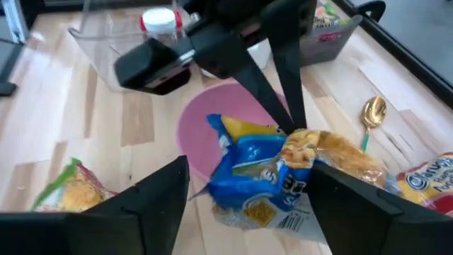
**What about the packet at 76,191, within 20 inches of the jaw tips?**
yes

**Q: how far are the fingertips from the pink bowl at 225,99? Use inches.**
Right now, the pink bowl is 7.8 inches from the gripper tips.

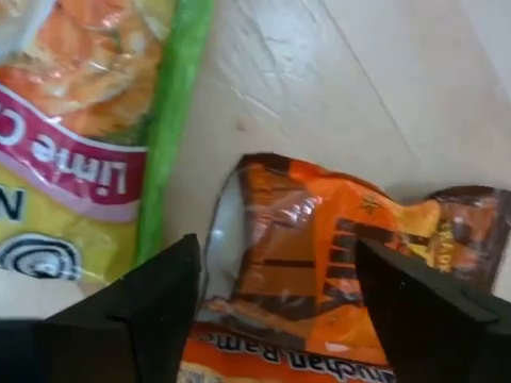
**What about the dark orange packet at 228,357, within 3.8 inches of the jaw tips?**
yes

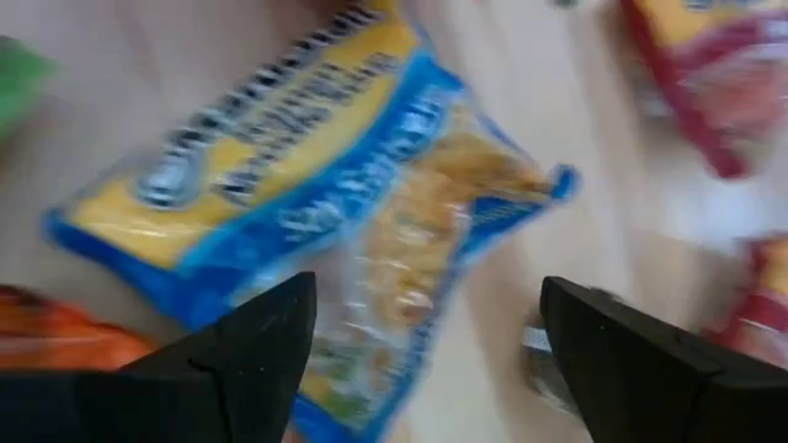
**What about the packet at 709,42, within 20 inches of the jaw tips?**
yes

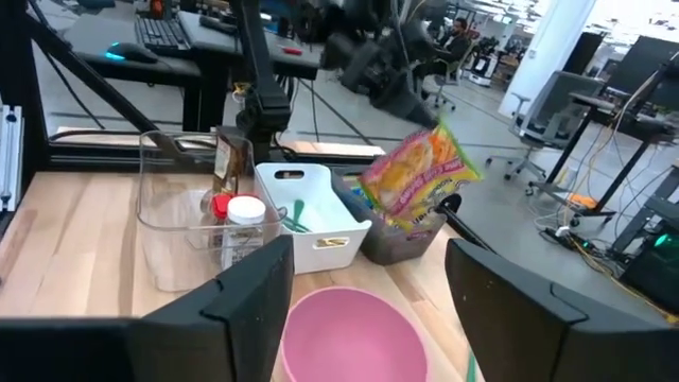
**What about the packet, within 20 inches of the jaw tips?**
yes

